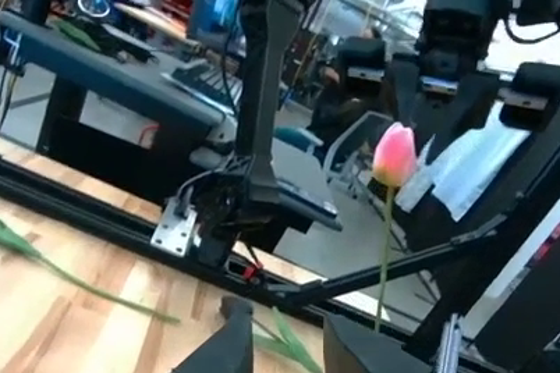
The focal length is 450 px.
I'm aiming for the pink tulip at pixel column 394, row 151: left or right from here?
right
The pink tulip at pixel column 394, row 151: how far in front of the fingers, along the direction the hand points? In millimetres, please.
263
